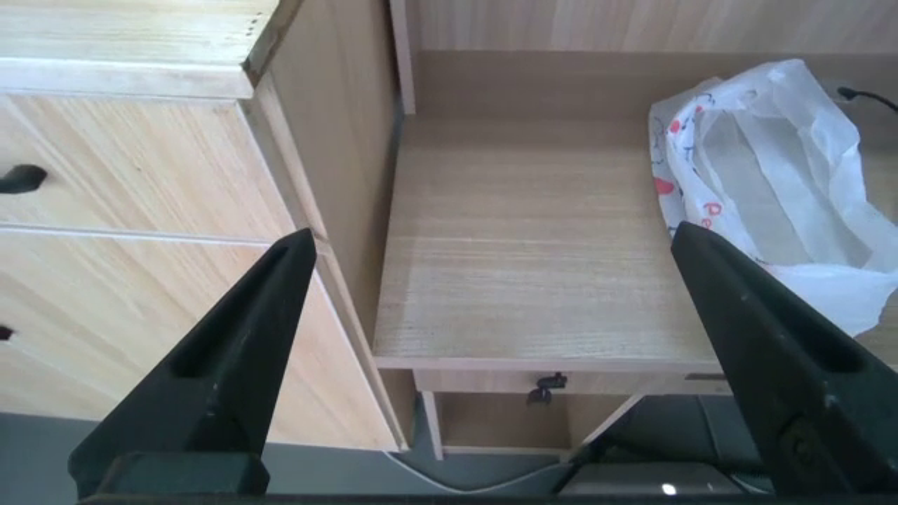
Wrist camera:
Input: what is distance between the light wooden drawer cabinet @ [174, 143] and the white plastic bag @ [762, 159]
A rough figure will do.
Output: About 60 cm apart.
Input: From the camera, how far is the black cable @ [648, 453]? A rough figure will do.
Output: The depth is 104 cm.
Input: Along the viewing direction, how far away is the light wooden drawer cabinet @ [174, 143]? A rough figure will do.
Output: Estimated at 27 cm.
